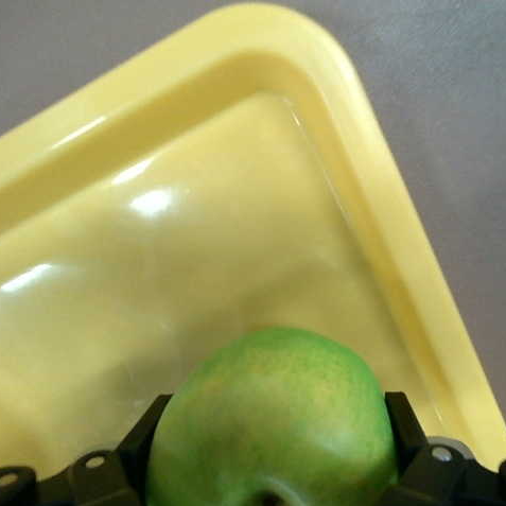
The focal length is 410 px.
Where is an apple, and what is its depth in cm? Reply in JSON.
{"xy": [277, 423], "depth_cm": 10.6}
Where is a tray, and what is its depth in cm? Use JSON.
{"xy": [211, 195], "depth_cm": 17.1}
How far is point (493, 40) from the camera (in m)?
0.155
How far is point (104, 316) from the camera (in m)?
0.190
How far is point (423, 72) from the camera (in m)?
0.160
